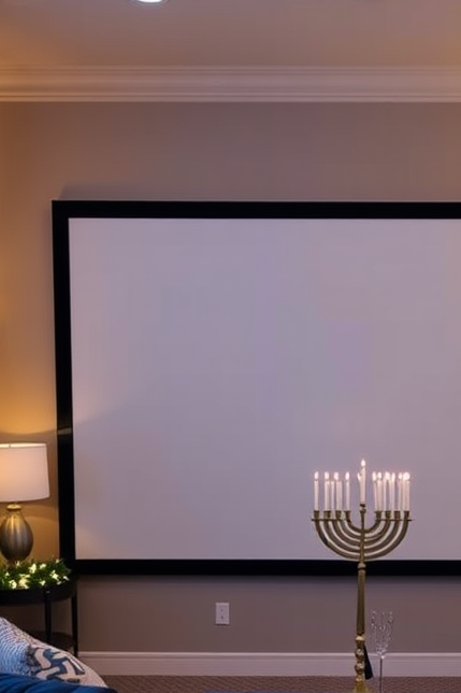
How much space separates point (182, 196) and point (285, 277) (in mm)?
687

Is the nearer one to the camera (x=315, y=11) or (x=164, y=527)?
(x=315, y=11)

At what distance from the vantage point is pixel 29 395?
5537mm

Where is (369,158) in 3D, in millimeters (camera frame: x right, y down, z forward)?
(736, -966, 5426)

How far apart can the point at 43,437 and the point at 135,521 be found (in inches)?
26.6

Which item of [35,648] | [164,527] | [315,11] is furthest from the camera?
[164,527]

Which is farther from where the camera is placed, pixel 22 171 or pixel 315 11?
pixel 22 171

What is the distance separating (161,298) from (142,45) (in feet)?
3.98

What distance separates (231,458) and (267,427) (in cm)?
26

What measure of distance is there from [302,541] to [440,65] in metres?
2.54

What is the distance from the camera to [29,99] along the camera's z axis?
18.4 feet

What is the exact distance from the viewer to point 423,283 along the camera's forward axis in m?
5.34

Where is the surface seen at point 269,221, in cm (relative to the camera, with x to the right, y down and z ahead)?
(21, -64, 543)

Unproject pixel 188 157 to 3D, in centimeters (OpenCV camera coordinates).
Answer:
(-21, -97, 552)

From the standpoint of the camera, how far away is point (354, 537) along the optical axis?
4890 millimetres

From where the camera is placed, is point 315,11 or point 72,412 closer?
point 315,11

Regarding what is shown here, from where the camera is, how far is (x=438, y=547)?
524cm

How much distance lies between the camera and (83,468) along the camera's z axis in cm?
547

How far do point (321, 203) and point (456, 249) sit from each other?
75cm

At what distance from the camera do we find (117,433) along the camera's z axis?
17.9 feet

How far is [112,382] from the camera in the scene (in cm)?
547

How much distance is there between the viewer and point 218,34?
16.1ft

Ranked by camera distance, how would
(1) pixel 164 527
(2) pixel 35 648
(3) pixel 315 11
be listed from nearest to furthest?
(2) pixel 35 648, (3) pixel 315 11, (1) pixel 164 527
